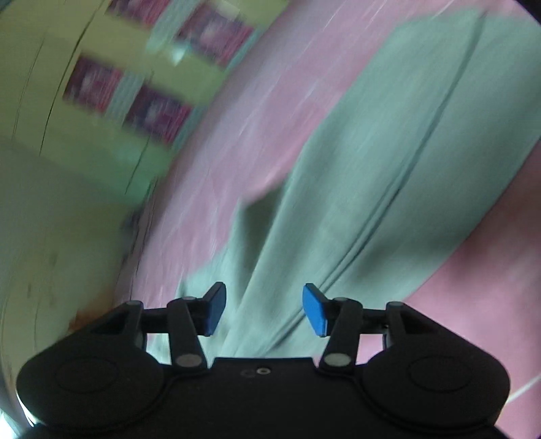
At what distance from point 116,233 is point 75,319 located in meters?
0.80

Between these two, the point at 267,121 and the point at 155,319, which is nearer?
the point at 155,319

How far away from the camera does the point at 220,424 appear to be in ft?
0.13

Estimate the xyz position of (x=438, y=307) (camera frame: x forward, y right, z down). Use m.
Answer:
(0.140, 0.116, 0.050)

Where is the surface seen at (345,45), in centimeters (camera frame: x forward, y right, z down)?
(36.3, 14.3, -35.1)

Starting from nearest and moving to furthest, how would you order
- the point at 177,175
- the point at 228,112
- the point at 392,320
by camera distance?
the point at 392,320
the point at 228,112
the point at 177,175

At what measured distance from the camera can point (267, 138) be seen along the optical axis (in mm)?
467

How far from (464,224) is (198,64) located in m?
1.92

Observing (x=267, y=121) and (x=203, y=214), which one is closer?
(x=267, y=121)

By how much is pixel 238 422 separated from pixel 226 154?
0.65 meters

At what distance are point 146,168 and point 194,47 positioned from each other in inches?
41.26

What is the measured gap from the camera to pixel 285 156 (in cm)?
38.7

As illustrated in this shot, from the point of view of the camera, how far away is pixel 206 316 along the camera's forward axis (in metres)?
0.10

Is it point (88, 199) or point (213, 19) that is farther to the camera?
point (88, 199)

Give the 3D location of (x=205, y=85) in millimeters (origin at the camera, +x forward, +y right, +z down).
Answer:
(1603, -462, -1087)

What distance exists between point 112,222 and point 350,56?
1956 millimetres

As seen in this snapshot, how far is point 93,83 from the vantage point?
1.32 metres

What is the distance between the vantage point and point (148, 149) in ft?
5.94

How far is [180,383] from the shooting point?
50 millimetres

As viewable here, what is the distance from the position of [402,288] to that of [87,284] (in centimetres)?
162.5

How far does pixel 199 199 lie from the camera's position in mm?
676

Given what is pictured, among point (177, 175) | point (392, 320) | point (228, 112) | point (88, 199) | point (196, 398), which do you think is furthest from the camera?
point (88, 199)

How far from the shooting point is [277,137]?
43.4 cm
